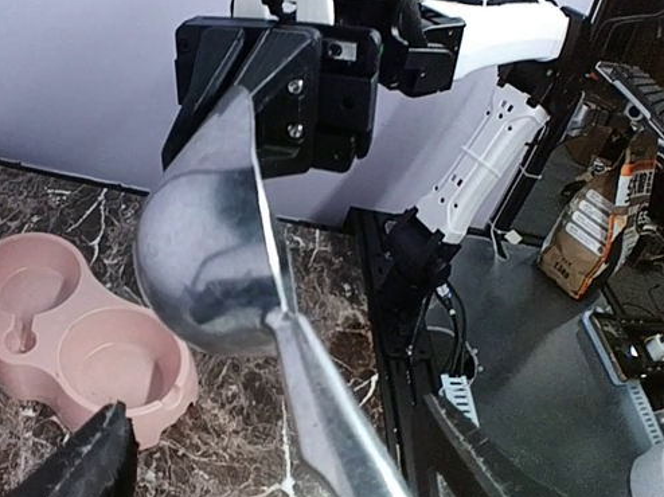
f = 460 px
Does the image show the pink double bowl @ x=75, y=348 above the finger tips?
Yes.
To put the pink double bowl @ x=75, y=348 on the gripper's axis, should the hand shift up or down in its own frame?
Go down.
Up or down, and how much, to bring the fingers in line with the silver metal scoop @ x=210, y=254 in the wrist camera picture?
You need 3.3cm up.
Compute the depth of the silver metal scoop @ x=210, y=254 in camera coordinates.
9.8cm or so.
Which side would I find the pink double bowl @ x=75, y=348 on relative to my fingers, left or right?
The answer is left.
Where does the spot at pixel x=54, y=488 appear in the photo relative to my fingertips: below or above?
In the photo, the spot at pixel x=54, y=488 is below the fingertips.
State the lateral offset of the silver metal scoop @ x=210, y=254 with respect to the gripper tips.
Close to 1.5cm to the left.
